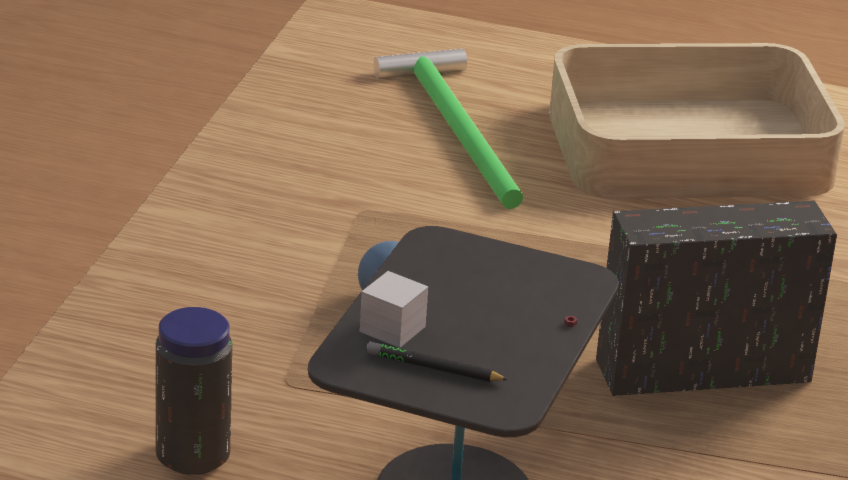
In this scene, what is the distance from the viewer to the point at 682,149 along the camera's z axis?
8.517 ft

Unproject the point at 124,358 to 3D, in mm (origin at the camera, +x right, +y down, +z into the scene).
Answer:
(-291, 115, 2299)

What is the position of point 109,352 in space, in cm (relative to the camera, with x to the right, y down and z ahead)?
(-30.7, 11.0, 230.6)

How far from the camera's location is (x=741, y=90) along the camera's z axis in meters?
2.825

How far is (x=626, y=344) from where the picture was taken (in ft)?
7.415

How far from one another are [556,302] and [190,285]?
19.35 inches

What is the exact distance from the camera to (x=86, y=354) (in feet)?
7.550

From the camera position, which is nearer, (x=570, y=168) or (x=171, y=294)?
(x=171, y=294)

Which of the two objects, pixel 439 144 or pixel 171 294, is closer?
pixel 171 294

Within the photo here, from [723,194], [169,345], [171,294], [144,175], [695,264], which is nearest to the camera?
[169,345]

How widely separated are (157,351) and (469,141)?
67.5 cm

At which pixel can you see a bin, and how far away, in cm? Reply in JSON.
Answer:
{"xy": [694, 106], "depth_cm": 281.1}

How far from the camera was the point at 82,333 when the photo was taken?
7.650 ft

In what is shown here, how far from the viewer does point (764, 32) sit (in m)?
4.613

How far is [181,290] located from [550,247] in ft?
1.312

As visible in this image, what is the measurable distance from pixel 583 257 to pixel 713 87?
16.13 inches

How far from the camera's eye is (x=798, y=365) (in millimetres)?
2315

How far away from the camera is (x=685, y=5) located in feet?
15.409

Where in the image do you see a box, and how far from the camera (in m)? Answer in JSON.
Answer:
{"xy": [715, 297], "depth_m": 2.252}
